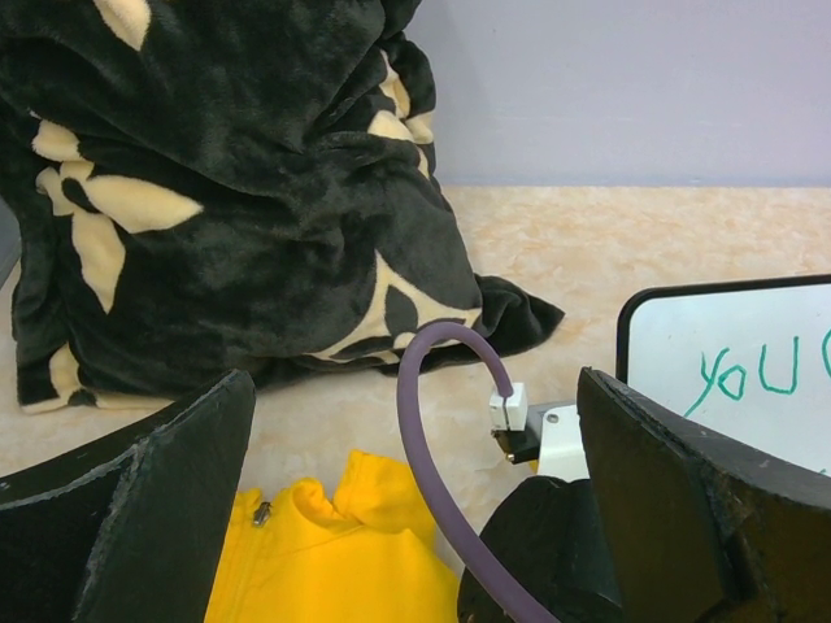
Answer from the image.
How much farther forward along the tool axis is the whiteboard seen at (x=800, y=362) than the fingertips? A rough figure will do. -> Around 4 in to go.
